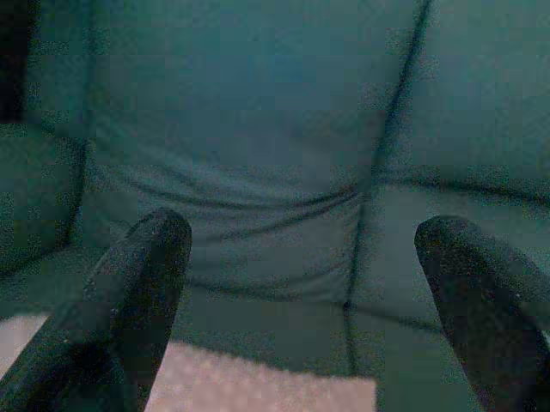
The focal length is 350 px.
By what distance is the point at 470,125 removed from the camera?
53.9 centimetres

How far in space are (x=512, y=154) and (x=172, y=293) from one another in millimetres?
620

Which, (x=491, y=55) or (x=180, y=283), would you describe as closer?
(x=180, y=283)

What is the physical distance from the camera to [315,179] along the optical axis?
53.5 cm

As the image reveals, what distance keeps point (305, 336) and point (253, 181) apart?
224 mm

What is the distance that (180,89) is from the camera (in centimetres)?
47.6

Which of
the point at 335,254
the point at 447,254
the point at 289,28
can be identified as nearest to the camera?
the point at 447,254

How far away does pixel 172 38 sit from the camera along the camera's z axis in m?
0.458

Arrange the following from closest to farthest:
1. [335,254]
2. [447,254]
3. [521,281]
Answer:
[521,281]
[447,254]
[335,254]

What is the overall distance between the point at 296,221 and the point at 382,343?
20.7cm

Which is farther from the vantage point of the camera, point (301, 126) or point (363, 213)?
point (363, 213)

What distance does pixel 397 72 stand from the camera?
525 millimetres

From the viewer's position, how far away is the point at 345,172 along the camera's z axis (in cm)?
55.5

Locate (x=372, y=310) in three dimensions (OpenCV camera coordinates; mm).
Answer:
(159, 172, 570)

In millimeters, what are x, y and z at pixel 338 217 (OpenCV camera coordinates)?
(101, 21, 560)

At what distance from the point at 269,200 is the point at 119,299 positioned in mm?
459

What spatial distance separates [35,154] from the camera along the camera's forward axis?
53.1cm

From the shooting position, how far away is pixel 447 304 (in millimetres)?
85

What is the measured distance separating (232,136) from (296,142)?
92 millimetres

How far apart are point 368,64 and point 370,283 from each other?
1.117 ft

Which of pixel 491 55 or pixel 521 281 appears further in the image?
pixel 491 55

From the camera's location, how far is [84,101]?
0.537 metres

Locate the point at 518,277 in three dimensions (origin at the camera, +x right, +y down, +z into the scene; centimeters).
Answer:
(4.6, 1.4, 6.6)
